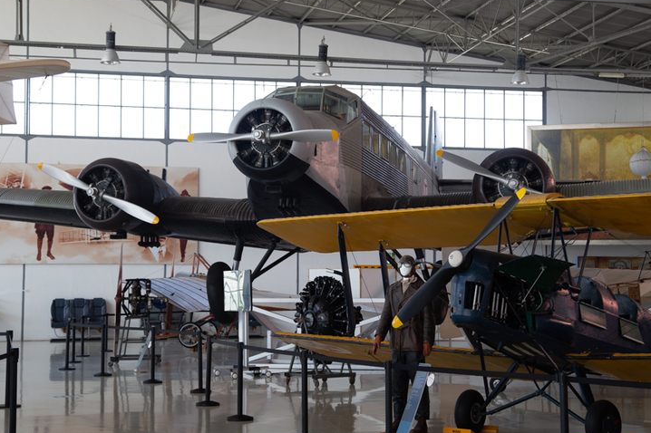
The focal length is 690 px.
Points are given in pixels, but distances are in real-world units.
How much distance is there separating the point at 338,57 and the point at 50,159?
34.8 ft

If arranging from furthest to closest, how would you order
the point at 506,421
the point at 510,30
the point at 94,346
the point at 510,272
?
the point at 510,30 > the point at 94,346 > the point at 506,421 > the point at 510,272

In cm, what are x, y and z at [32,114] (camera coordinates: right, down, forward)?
(-974, -339, 2278)

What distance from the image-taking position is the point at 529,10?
850 inches

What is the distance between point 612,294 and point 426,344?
81.5 inches

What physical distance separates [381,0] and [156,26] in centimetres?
791

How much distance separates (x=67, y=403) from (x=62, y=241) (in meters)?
14.4

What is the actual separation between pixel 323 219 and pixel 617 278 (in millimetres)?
12841

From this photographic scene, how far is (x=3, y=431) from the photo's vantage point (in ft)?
24.1

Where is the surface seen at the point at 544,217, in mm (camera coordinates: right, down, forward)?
(2268, 14, 7111)

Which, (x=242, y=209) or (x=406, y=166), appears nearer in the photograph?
(x=242, y=209)

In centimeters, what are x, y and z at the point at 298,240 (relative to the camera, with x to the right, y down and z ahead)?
(-35, 31, 890)

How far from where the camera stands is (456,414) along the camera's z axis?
710 cm

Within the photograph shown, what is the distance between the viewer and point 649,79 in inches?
1079

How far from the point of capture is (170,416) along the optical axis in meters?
8.25

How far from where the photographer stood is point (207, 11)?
79.9ft

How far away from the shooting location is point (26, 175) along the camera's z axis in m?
22.5

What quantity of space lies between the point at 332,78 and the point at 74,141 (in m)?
9.33

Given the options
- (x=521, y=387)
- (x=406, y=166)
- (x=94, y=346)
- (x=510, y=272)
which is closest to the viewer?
(x=510, y=272)

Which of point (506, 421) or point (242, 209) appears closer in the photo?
point (506, 421)

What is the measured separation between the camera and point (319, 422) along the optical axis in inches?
310

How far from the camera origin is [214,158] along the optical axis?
956 inches
